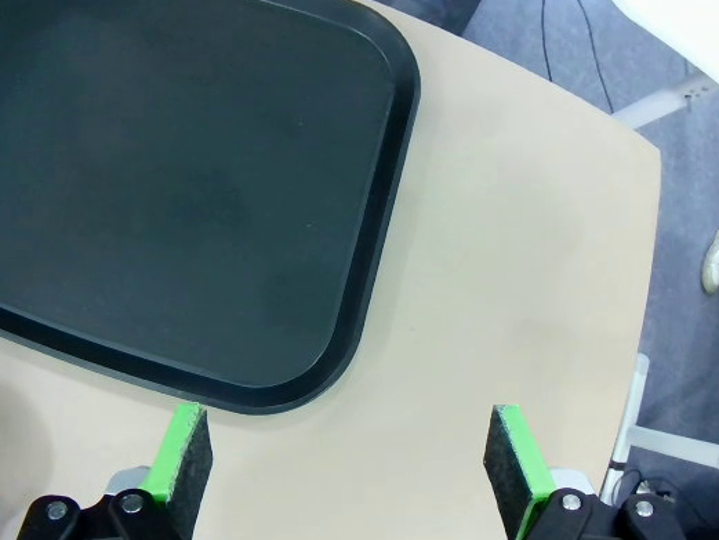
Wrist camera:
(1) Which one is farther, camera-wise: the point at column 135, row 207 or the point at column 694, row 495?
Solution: point at column 694, row 495
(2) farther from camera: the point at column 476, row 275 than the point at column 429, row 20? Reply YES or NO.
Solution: NO
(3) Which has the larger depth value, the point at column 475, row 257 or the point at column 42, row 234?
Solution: point at column 475, row 257
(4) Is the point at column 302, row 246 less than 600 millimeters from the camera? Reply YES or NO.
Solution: YES
